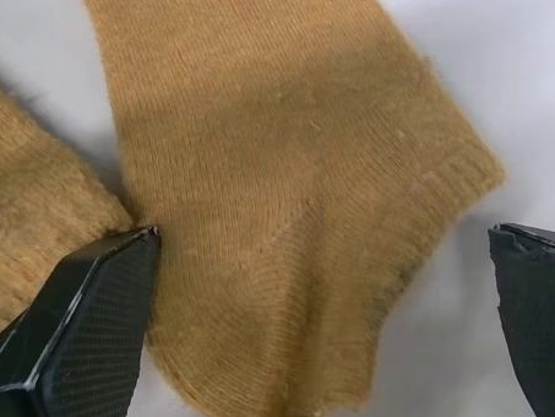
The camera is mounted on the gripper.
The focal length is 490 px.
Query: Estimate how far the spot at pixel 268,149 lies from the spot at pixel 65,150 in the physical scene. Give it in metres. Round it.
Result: 0.04
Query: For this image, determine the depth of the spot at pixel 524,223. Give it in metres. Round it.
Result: 0.11
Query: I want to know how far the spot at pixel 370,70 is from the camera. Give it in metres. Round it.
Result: 0.11
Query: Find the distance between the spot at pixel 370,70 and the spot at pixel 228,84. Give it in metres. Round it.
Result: 0.03
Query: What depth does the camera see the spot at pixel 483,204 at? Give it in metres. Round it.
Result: 0.11
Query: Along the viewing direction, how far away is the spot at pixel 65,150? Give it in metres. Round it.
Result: 0.10
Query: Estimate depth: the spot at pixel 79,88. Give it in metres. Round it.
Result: 0.11
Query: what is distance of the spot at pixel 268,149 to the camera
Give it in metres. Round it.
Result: 0.10
